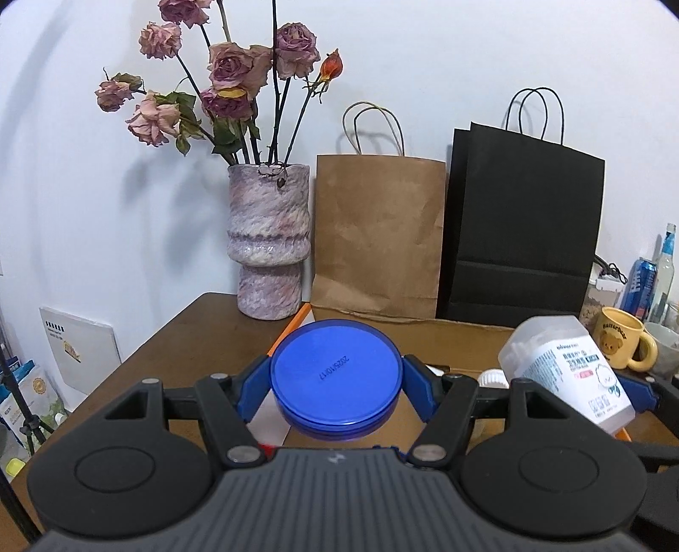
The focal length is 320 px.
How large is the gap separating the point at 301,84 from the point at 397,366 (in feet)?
1.670

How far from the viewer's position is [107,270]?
2.087 ft

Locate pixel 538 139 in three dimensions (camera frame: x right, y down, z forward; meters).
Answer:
(0.293, -0.210, 0.360)

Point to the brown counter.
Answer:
[199, 335]

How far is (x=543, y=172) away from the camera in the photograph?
371mm

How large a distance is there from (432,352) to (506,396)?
0.305 meters

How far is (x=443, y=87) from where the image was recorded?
44.1 cm

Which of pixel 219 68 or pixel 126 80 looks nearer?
pixel 219 68

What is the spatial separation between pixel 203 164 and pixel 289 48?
325mm

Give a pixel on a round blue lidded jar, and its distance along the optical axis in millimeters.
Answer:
(335, 378), 138 millimeters

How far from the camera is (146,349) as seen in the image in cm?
37.7

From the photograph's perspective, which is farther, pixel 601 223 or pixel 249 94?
pixel 601 223

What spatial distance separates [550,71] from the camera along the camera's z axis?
1.282 ft

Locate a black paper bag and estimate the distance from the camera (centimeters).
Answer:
(526, 229), 40.1 centimeters

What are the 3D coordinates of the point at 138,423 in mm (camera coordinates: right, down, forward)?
(-50, 35, 62)

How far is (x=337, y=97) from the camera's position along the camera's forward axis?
470mm

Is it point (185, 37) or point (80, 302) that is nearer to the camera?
point (185, 37)

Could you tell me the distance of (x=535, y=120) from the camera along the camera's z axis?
17.11 inches

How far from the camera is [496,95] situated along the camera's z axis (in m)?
0.430

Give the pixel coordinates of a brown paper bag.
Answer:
[377,237]

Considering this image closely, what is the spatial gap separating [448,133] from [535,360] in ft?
1.469
